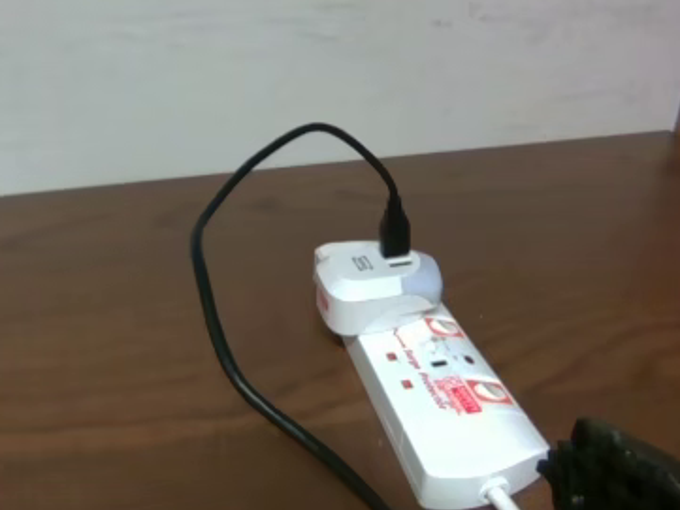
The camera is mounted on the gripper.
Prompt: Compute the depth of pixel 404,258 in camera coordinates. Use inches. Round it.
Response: 14

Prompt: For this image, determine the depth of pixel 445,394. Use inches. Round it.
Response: 13

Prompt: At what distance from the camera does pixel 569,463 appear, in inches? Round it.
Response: 4

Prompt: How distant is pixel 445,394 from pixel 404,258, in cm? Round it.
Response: 8

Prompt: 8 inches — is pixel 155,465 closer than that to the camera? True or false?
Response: false

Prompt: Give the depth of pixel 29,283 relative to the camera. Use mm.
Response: 436

